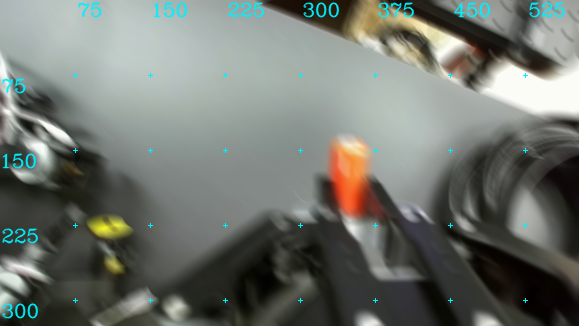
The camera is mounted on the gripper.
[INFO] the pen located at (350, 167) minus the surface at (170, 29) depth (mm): -252
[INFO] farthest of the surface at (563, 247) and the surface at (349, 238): surface at (563, 247)
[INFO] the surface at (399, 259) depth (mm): 123
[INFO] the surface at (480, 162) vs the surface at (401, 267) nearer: surface at (401, 267)
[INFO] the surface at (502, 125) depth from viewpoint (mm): 423
